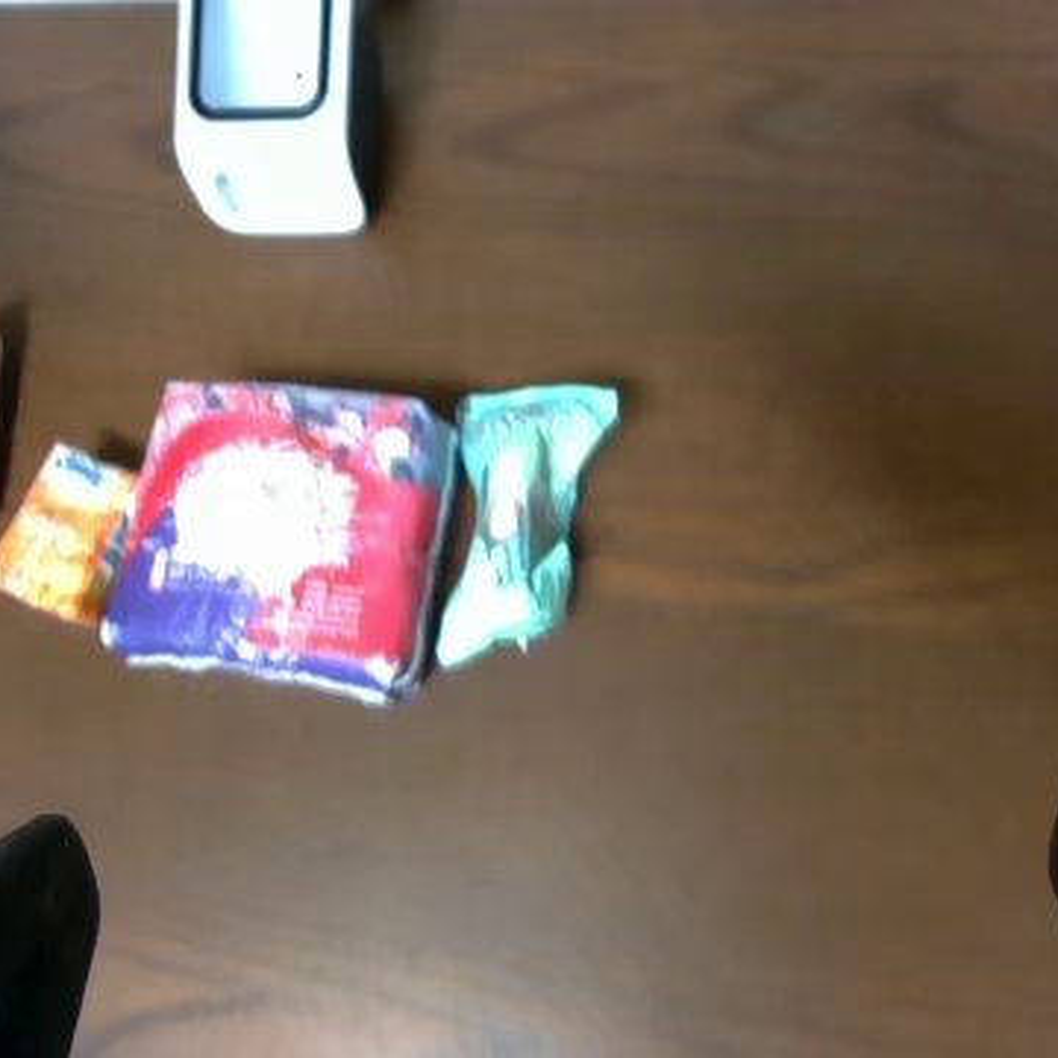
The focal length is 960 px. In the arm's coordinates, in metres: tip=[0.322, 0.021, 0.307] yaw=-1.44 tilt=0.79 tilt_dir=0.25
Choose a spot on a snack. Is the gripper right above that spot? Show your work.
Snack: pixel (536, 427)
Where the gripper would land: (640, 881)
Offset right in the picture ≈ -0.038 m
Offset up in the picture ≈ 0.180 m
Picture right, in the arm's axes = (cos(yaw), sin(yaw)) = (cos(-1.44), sin(-1.44)) = (0.130, -0.991)
Picture up, in the arm's axes = (-sin(yaw), cos(yaw)) = (0.991, 0.130)
Move = offset right × picture right + offset up × picture up = -0.038 × (0.130, -0.991) + 0.180 × (0.991, 0.130) = (0.173, 0.061) m
Goal = tip + move = (0.322, 0.021) + (0.173, 0.061) = (0.495, 0.082) m
Length of the move = √(0.173² + 0.061²) = 0.183 m
Lined up (within 0.02 m)? 0.183 ≥ 0.02, so no
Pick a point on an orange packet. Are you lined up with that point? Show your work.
Orange packet: pixel (54, 559)
Where the gripper would land: (640, 881)
Offset right in the picture ≈ -0.260 m
Offset up in the picture ≈ 0.135 m
Picture right, in the arm's axes = (cos(yaw), sin(yaw)) = (cos(-1.44), sin(-1.44)) = (0.130, -0.991)
Picture up, in the arm's axes = (-sin(yaw), cos(yaw)) = (0.991, 0.130)
Move = offset right × picture right + offset up × picture up = -0.260 × (0.130, -0.991) + 0.135 × (0.991, 0.130) = (0.100, 0.275) m
Goal = tip + move = (0.322, 0.021) + (0.100, 0.275) = (0.422, 0.296) m
Length of the move = √(0.100² + 0.275²) = 0.293 m
Lined up (within 0.02 m)? 0.293 ≥ 0.02, so no
